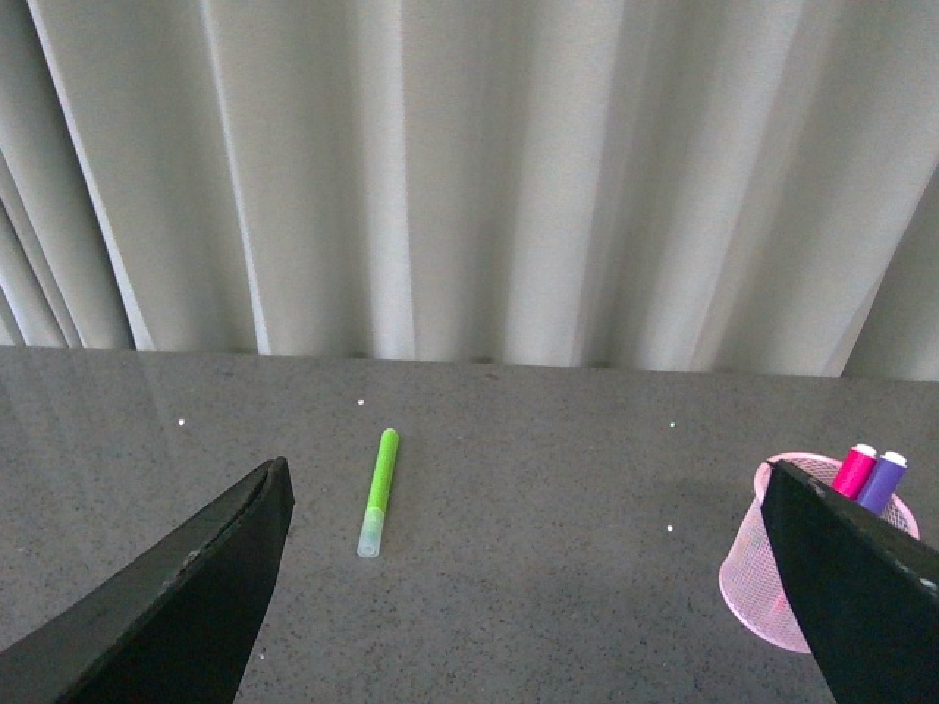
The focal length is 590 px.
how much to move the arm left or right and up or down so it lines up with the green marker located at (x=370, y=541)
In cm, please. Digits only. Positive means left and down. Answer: +8.2, +26.4
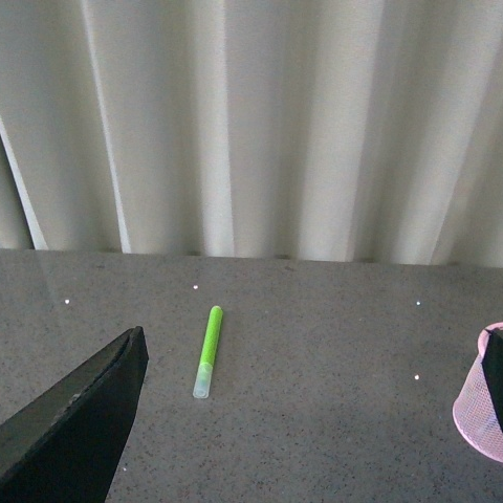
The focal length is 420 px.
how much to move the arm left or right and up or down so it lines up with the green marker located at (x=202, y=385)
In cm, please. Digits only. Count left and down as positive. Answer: +8.2, +26.3
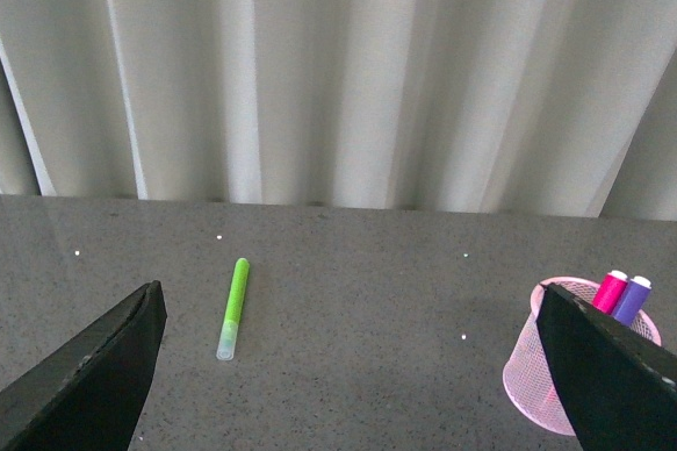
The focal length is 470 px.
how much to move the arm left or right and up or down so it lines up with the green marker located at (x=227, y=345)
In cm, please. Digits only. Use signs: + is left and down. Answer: +8.2, +26.4
